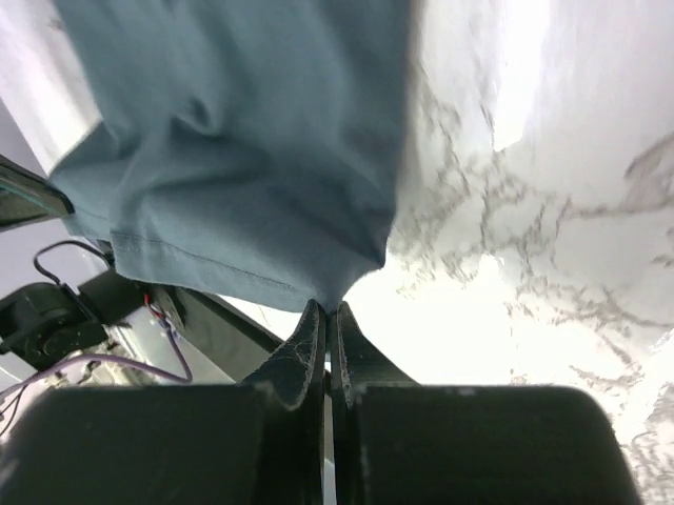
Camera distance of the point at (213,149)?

about 0.200 meters

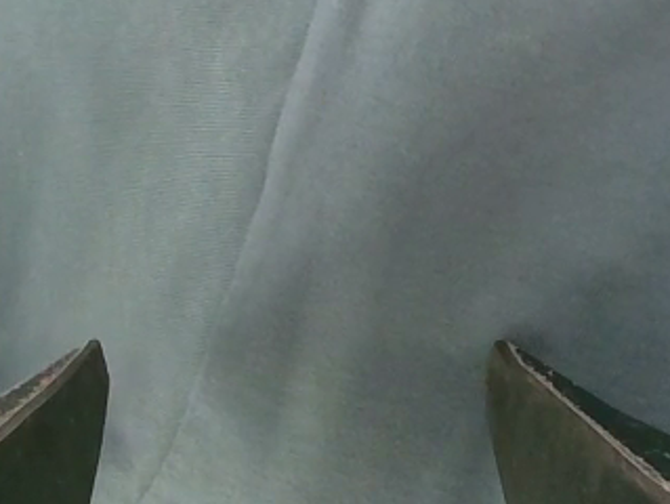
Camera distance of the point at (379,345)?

about 0.164 meters

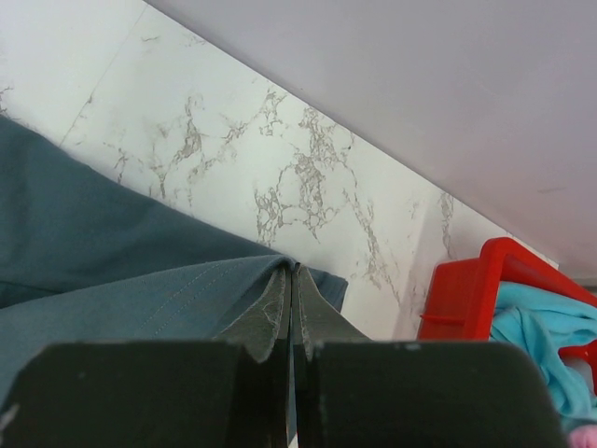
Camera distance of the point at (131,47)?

about 0.263 meters

